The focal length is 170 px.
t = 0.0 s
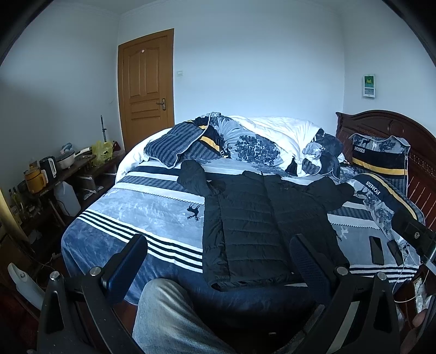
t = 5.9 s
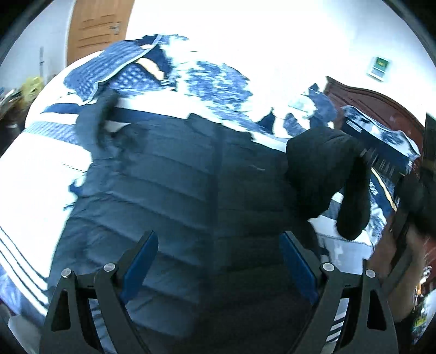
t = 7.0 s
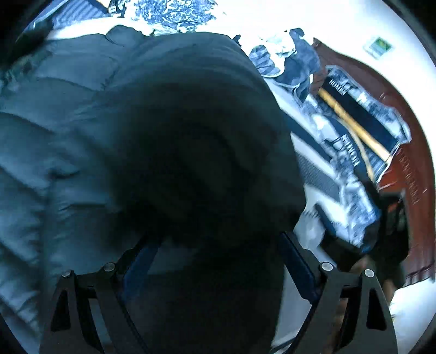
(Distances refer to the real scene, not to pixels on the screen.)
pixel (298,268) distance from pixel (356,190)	0.6 m.
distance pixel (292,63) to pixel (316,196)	0.5 m.
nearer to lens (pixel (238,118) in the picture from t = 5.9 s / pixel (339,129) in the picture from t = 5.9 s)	Pixel (238,118) in the picture from t = 5.9 s.
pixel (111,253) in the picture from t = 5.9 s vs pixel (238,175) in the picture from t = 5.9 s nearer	Pixel (111,253) in the picture from t = 5.9 s.
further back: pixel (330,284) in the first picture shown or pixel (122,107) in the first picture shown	Pixel (122,107) in the first picture shown.
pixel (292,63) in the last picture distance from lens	0.5 m.
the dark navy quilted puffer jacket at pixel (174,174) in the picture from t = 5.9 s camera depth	0.3 m.
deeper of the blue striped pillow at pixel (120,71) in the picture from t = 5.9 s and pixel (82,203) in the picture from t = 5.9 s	The blue striped pillow at pixel (120,71) in the picture from t = 5.9 s.
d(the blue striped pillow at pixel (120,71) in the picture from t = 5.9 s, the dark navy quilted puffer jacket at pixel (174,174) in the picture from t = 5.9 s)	0.7 m.
